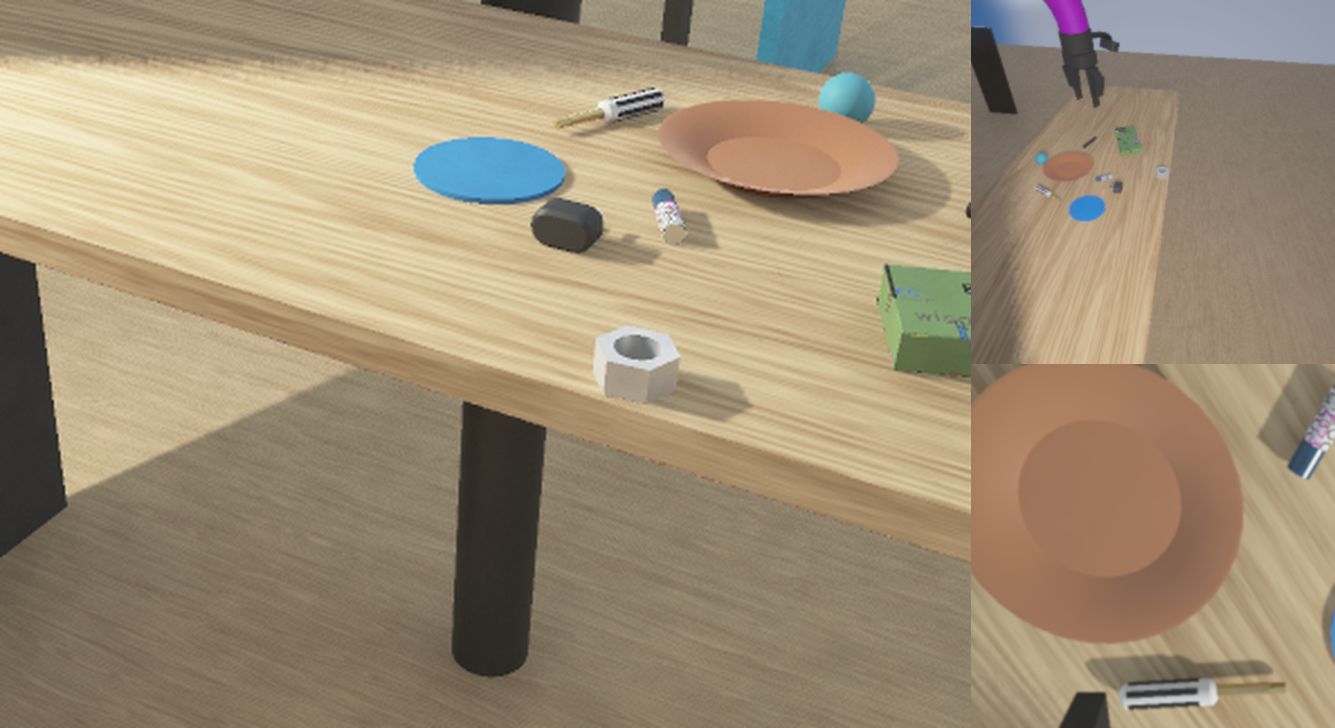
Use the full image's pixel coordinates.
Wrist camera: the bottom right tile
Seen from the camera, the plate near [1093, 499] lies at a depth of 38.9 cm.
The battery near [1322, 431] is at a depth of 34.1 cm.
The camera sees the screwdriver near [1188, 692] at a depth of 40.9 cm.
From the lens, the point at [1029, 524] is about 40.1 cm away.
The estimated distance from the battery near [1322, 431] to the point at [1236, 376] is 5.4 cm.
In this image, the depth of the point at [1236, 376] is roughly 35.3 cm.
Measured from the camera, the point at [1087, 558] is 40.2 cm away.
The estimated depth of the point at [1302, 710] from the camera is 41.8 cm.
